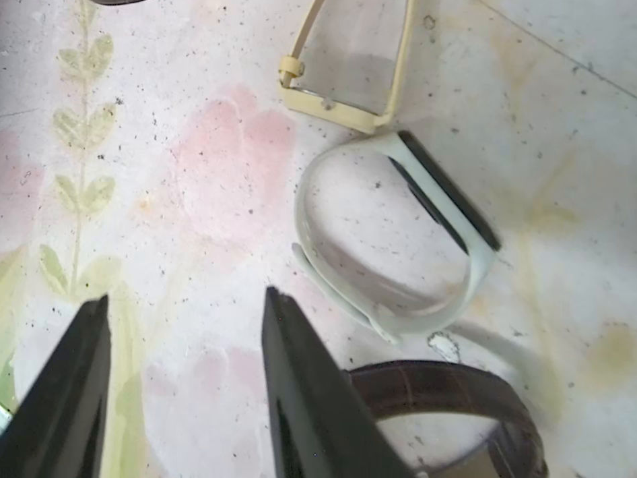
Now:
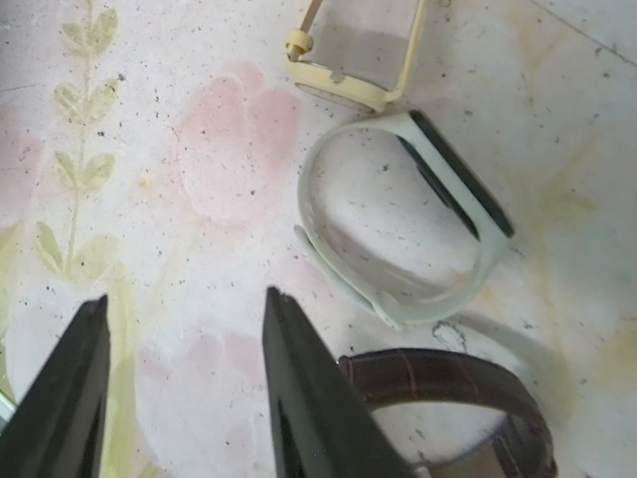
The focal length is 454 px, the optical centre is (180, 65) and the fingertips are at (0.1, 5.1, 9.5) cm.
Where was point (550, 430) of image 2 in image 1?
[540, 434]
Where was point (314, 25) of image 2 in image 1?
[304, 49]
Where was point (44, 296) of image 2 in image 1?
[49, 318]
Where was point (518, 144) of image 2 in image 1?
[503, 160]
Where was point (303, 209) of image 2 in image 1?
[300, 227]
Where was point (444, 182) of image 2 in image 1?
[433, 201]
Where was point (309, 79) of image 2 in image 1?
[302, 106]
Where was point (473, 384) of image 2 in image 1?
[466, 394]
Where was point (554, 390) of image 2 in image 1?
[543, 394]
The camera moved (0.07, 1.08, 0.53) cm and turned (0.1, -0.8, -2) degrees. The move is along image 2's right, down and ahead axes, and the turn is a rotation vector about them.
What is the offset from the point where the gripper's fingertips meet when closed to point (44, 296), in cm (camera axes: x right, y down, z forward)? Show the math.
In image 1: (49, 318)
Lens distortion: small, but non-square pixels can throw off triangulation
Estimated depth ≈ 23.9 cm
Right of the camera ≈ -7.2 cm
Down from the camera ≈ 11.4 cm
Offset = (right, down, depth) − fingertips = (-7.2, 11.4, 23.9) − (0.1, 5.1, 9.5) = (-7.3, 6.3, 14.4) cm
Between the fingers? no
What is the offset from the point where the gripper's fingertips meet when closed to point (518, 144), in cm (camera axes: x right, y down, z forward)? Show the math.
In image 1: (503, 160)
Lens distortion: small
Without the rotation = (503, 160) rotated by (-0.1, 0.8, 2) degrees = (509, 173)
Disparity in y = 173 − 144 = 29 px
Pixels from centre = 173 − 65 = 108 px
Depth = (focal length × move down − pixels from centre × move ahead) / disparity = (454 × 1.08 − 108 × 0.53) / 29 = (490.32 − 57.24) / 29 = 433.08 / 29 = 14.9 cm
Right of the camera ≈ 11.1 cm
Down from the camera ≈ 2.4 cm
Offset = (right, down, depth) − fingertips = (11.1, 2.4, 14.9) − (0.1, 5.1, 9.5) = (11.0, -2.7, 5.4) cm
Between the fingers? no
